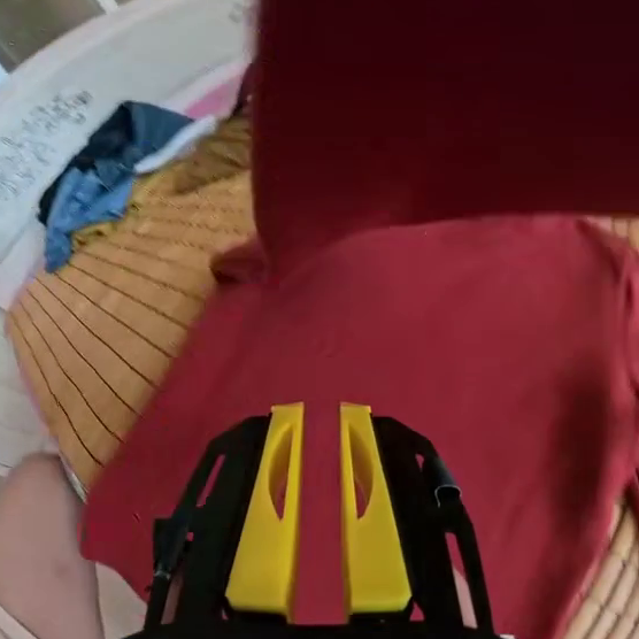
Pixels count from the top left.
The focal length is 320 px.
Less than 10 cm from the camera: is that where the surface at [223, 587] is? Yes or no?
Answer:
Yes.
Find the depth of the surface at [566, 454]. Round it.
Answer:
18 cm.
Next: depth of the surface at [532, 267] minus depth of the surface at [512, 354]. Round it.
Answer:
5 cm.
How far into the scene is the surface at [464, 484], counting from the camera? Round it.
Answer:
19 cm.
